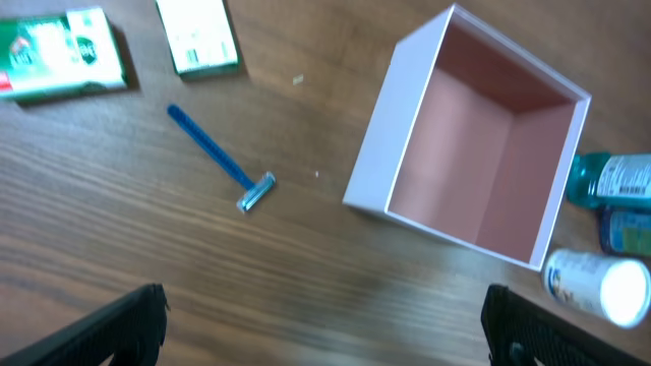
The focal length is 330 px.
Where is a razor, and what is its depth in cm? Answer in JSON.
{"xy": [219, 161], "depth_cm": 30.8}
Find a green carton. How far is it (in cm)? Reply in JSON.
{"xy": [61, 54], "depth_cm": 24.9}
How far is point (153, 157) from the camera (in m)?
0.294
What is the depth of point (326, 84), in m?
0.345
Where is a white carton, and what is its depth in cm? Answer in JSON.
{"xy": [198, 37], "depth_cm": 28.0}
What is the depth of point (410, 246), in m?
0.381
